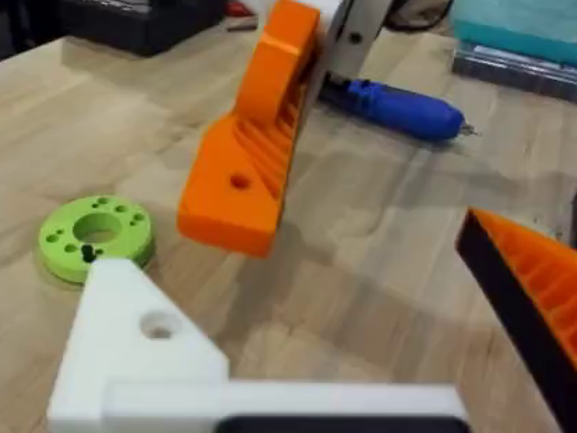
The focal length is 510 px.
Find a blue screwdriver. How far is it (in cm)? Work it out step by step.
Pixel: (412, 113)
Edge pixels: (393, 129), (405, 92)
Apparent size = √((405 − 393)² + (129 − 92)²) = 39 px
Physical size ≈ 4.3 cm
Depth = focal length × physical size / apparent size = 510 × 4.3 / 39 = 56.2 cm
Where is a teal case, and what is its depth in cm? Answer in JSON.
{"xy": [567, 21], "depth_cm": 68.4}
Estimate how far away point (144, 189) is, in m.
0.48
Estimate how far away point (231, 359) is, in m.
0.34
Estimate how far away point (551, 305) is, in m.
0.13
